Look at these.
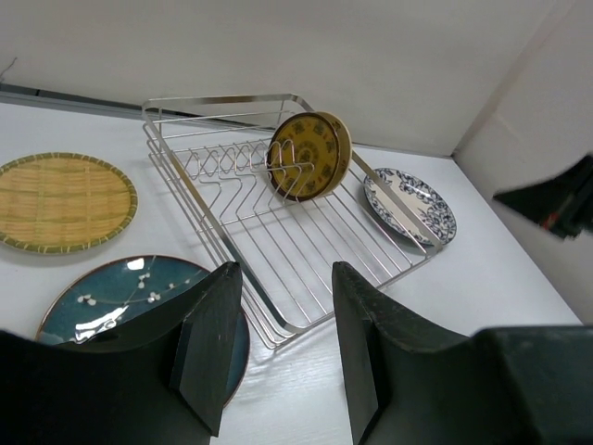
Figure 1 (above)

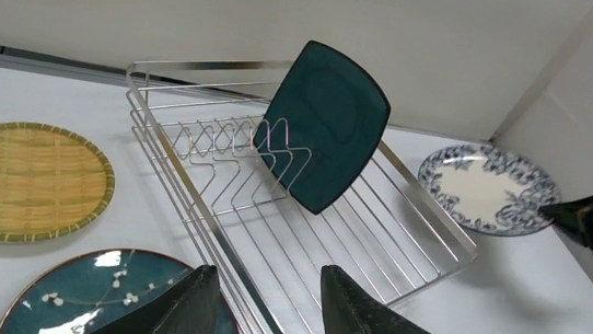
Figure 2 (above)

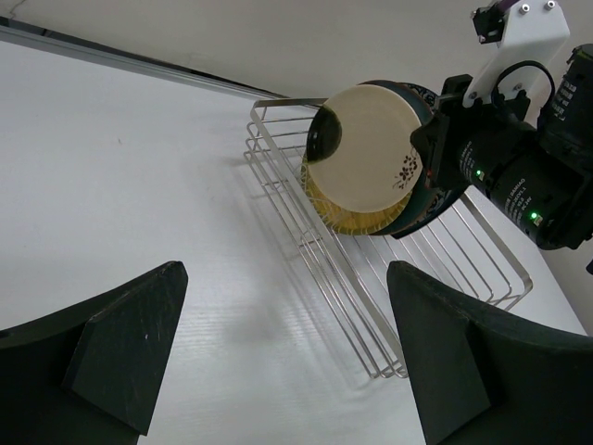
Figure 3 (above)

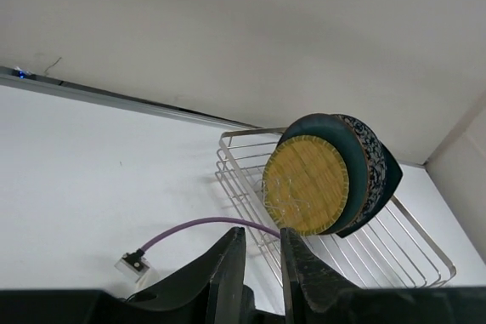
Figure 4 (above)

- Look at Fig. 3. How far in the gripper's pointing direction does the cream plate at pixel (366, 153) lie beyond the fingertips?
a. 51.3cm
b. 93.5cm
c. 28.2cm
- c
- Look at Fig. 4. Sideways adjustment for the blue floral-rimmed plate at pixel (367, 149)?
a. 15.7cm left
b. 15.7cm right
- b
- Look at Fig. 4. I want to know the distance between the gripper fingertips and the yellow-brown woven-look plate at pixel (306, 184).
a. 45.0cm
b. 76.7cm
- a
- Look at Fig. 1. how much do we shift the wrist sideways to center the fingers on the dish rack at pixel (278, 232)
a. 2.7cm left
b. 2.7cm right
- a
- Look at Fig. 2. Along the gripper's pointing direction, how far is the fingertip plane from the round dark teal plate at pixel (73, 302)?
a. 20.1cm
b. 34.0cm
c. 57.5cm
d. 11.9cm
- d
